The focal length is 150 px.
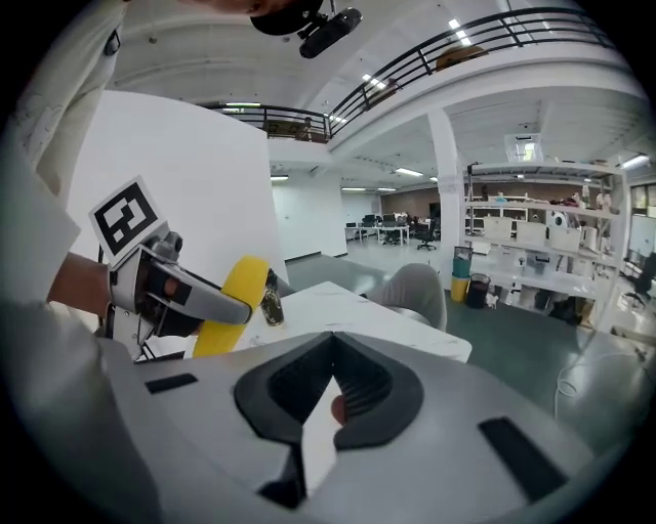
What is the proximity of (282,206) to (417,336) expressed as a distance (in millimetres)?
4365

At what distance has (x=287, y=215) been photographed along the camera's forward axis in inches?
164.25

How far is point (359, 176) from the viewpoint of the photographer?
4939 millimetres

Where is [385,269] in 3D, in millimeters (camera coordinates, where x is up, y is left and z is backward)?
(-235, -1217, -3408)

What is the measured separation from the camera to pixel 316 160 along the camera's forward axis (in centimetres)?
303.0

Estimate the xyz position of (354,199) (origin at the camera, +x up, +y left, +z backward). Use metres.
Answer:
(2.183, -0.797, -5.386)

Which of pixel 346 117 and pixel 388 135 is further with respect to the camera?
pixel 346 117

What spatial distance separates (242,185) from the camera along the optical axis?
1.117 m

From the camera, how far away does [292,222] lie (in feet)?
14.019

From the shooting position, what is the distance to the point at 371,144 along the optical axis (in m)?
2.435

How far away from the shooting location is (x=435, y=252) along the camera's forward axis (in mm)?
4161

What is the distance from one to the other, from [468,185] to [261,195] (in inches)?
97.24

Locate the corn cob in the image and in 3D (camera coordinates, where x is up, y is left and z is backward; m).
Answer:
(246, 276), at (-0.021, 0.102, -0.171)

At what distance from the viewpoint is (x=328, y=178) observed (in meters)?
4.572

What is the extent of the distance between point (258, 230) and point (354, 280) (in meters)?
2.019

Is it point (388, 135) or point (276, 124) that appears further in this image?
point (276, 124)

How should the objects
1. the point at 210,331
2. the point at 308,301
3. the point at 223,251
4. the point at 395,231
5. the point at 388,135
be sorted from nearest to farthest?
the point at 210,331, the point at 308,301, the point at 223,251, the point at 388,135, the point at 395,231

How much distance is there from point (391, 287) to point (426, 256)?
384.8 centimetres
